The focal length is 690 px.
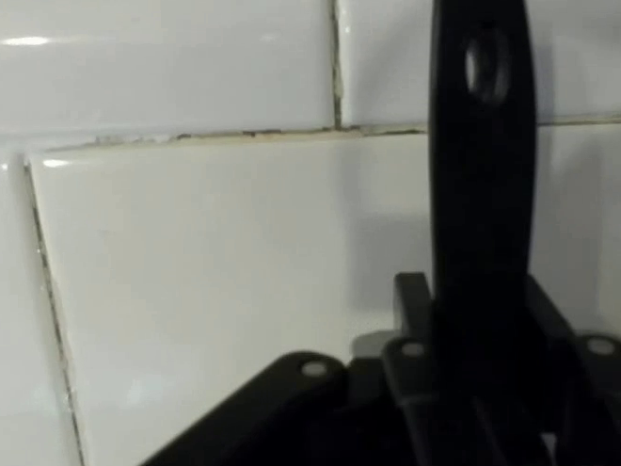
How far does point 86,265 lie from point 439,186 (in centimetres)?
10.5

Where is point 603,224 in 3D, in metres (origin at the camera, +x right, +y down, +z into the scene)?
(0.083, -0.002, 0.192)

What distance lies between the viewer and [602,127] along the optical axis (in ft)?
0.600

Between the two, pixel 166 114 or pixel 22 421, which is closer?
pixel 166 114

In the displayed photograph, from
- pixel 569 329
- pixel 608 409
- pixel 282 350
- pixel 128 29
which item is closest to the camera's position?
pixel 608 409

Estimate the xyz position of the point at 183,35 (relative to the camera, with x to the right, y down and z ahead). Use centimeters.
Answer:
(-3.1, -4.9, 17.3)

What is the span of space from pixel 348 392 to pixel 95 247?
100 mm

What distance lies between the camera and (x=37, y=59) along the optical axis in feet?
0.572

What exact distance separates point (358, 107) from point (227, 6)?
4.1 cm

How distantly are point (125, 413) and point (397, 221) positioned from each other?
99mm

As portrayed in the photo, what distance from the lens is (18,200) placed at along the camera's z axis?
7.33 inches

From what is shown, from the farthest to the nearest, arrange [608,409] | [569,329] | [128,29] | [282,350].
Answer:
[282,350] → [128,29] → [569,329] → [608,409]

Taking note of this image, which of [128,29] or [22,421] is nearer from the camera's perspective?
[128,29]

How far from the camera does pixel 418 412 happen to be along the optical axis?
3.96 inches

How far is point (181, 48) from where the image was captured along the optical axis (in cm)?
17.4

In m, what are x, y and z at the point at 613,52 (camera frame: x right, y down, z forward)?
(0.079, -0.047, 0.176)

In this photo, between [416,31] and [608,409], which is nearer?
[608,409]

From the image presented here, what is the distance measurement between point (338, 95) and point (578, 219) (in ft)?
0.251

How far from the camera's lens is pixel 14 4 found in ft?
0.562

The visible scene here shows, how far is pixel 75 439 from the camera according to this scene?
211 mm

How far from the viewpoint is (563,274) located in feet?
0.646

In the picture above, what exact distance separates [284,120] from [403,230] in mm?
45

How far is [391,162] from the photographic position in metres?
0.185
